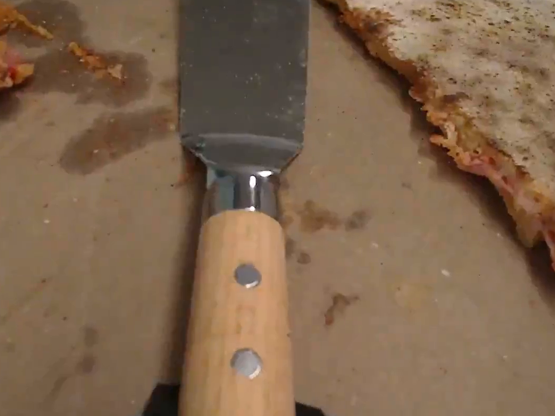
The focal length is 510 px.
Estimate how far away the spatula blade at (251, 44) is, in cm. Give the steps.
Actual span ~ 4.2 cm
Opposite edges: (179, 41), (307, 48)
Span in pixels = sqrt((307 - 179)**2 + (48 - 41)**2) = 128 px
Distance from the camera = focal length * actual span / span in pixels = 510 * 4.2 / 128 = 16.7 cm
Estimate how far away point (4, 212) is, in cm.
14.1
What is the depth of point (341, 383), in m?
0.119
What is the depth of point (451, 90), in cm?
16.5
